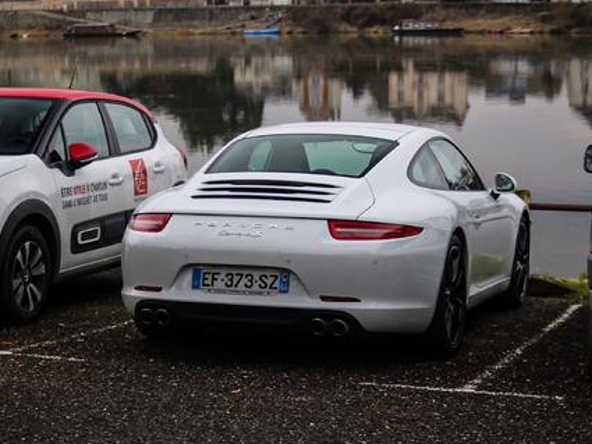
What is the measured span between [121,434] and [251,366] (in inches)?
62.0

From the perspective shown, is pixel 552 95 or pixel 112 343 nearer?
pixel 112 343

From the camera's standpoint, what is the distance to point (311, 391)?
6527 mm

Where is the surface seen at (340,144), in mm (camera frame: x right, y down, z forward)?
(269, -472, 7775)

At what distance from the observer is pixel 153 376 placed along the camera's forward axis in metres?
6.83

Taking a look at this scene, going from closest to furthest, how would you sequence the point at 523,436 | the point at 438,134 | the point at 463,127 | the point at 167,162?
the point at 523,436, the point at 438,134, the point at 167,162, the point at 463,127

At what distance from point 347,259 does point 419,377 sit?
2.50 feet

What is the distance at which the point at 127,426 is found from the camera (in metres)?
5.78

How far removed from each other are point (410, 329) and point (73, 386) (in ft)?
6.04

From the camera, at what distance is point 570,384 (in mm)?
6683

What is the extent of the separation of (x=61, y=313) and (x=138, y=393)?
2678mm

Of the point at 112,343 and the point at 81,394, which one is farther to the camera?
the point at 112,343

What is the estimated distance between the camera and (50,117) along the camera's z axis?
9.16 m

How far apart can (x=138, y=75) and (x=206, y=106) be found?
21021 mm

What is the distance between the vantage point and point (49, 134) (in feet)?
29.7

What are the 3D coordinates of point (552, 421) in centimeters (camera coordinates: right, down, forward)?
(118, 92, 594)

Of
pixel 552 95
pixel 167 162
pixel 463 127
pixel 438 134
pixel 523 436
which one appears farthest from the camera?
pixel 552 95

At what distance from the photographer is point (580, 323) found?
878 centimetres

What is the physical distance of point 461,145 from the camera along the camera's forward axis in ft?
123

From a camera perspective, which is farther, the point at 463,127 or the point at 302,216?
the point at 463,127

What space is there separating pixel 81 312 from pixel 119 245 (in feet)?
2.86

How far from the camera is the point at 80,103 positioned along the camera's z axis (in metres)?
9.63

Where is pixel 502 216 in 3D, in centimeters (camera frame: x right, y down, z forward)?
(143, -4, 895)
